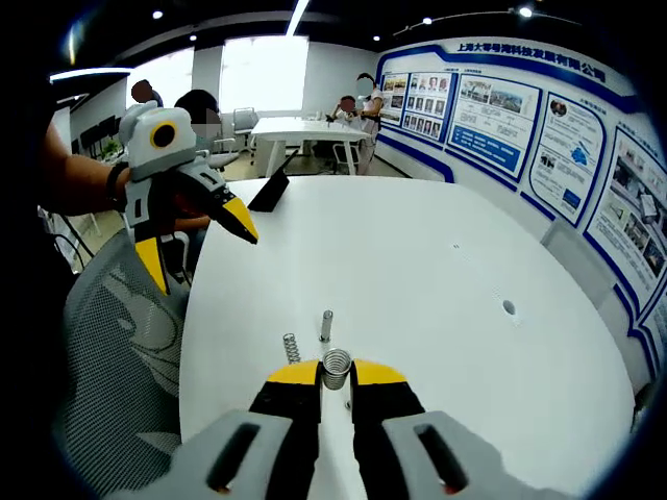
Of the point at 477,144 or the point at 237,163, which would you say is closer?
the point at 477,144

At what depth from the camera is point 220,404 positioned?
190 mm

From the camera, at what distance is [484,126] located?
5.589 ft

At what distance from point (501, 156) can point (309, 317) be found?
245.0cm

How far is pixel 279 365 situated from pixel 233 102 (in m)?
4.878

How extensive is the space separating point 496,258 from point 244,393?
0.643 metres

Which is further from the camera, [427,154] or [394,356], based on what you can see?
[427,154]

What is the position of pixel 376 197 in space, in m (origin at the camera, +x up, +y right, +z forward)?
(0.189, 0.125, 0.675)

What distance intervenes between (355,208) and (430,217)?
0.235 m

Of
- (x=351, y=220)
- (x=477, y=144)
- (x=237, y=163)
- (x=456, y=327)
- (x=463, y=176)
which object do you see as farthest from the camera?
(x=237, y=163)

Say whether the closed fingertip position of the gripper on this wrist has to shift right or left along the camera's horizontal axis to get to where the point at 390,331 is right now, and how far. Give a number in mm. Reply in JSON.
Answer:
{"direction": "right", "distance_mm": 74}

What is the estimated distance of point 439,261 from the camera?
1.474 ft

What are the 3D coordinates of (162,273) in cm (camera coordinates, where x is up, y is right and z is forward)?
(-1.3, -13.8, 13.2)

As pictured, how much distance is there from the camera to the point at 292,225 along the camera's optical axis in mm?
500

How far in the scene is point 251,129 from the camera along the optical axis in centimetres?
360.8

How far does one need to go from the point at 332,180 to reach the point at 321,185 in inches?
2.79

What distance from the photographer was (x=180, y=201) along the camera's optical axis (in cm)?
19.7

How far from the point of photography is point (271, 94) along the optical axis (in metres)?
3.375

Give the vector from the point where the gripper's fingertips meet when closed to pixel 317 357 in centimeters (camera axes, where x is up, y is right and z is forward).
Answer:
(-7.0, -3.0, 13.8)

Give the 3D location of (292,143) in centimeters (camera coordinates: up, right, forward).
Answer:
(247.9, -98.3, 426.5)

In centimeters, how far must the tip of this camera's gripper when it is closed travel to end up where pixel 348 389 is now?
14.8

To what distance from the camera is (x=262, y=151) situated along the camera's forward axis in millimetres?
2545

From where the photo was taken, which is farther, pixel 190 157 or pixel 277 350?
pixel 277 350

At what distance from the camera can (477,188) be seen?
81.07 inches

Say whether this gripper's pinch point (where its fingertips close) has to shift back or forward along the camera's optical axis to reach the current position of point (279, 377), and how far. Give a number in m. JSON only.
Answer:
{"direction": "back", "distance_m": 0.046}

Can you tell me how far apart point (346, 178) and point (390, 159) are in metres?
3.481

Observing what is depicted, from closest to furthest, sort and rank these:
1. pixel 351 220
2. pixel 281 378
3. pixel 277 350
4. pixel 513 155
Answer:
pixel 281 378 → pixel 277 350 → pixel 351 220 → pixel 513 155
